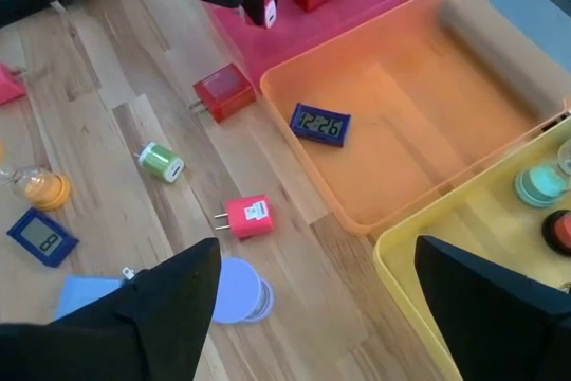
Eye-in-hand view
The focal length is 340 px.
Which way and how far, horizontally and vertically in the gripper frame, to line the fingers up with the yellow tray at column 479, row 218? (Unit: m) The gripper should go 0.177 meters right and 0.090 meters down.
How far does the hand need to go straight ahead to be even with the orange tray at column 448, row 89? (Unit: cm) Roughly 31.7 centimeters ahead of the tips.
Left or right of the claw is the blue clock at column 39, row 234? Should be left.
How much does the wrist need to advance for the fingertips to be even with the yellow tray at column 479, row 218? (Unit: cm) 21.3 centimeters in the pointing direction.
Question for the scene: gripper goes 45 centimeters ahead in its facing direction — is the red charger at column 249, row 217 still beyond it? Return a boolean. False
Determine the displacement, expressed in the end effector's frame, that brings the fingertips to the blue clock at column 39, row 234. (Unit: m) In the end effector's own frame, reaching the blue clock at column 39, row 234 takes a move of 0.272 meters left, 0.110 meters down and 0.215 meters forward.
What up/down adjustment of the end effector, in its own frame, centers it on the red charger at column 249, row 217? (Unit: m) The up/down move of the end effector in its own frame that lines it up with the red charger at column 249, row 217 is 0.080 meters down.
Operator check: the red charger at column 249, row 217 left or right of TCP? Pretty sure it's left.
